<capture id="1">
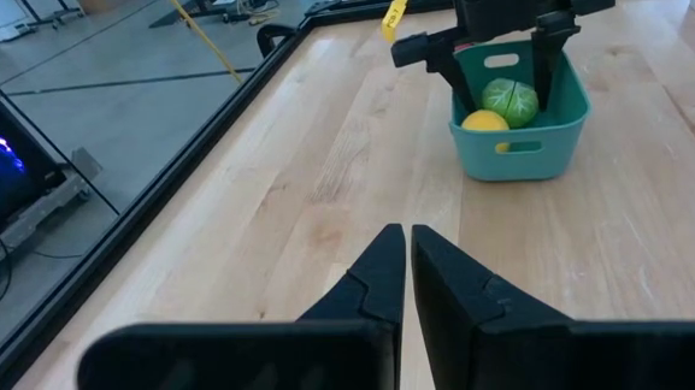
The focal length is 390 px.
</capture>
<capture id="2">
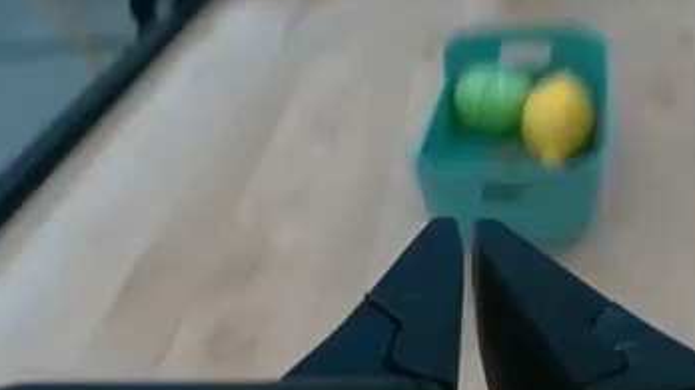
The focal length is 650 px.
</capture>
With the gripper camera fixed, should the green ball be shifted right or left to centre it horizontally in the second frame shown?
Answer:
left
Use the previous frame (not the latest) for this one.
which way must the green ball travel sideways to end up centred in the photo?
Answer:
left
